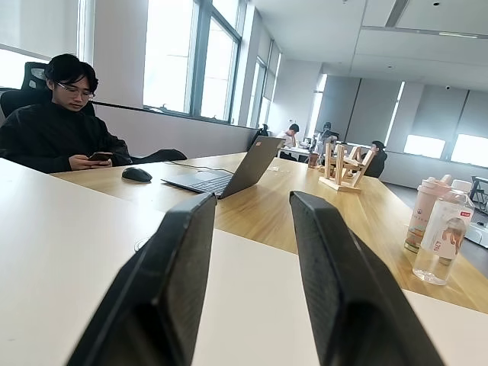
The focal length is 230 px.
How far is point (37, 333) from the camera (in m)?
0.197
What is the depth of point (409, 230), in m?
0.530
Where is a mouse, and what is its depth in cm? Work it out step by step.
Position in the image: (136, 175)
Endpoints: (124, 171), (151, 178)
Apparent size = √((151 - 124)² + (178 - 171)²) = 28 px
True size ≈ 9.1 cm
Distance from the camera = focal length · true size / apparent size = 230 · 9.1 / 28 = 74.8 cm
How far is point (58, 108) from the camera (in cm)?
99.5
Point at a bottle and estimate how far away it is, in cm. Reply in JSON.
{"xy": [438, 240], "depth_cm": 40.8}
